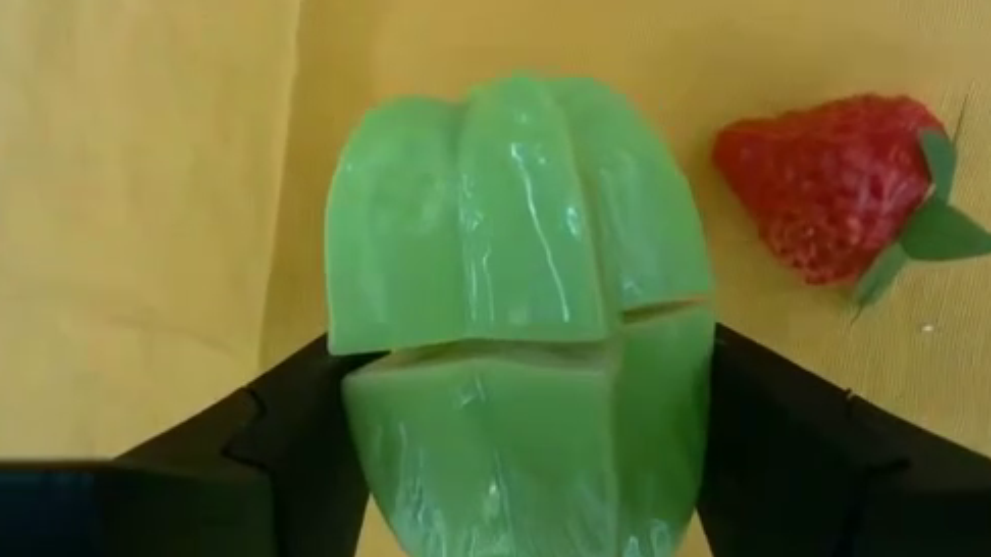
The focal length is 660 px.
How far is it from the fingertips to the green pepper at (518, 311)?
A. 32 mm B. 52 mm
A. 32 mm
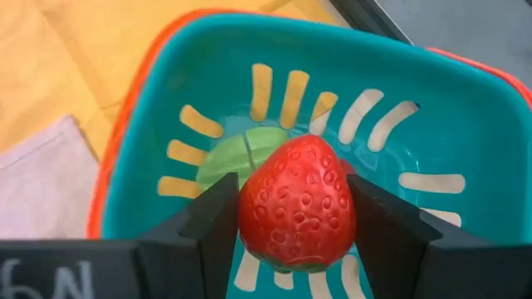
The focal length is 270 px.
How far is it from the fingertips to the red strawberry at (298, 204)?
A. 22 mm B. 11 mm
A. 22 mm
